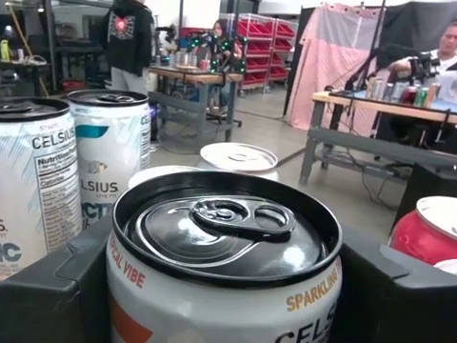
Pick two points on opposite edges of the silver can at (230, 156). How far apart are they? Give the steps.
Actual size ≈ 5.3 cm
Endpoints: (200, 152), (276, 164)
Size in the image = √((276 − 200)² + (164 − 152)²) = 77 px
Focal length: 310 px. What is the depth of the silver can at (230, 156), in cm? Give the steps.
Distance from the camera = focal length × actual size ÷ size in the image = 310 × 5.3 ÷ 77 = 21.3 cm
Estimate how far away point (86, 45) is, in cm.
465.3
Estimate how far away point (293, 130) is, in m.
4.205
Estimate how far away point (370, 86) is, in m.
2.241
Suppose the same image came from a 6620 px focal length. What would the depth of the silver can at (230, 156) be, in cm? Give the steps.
Distance from the camera = focal length × actual size ÷ size in the image = 6620 × 5.3 ÷ 77 = 455.7 cm
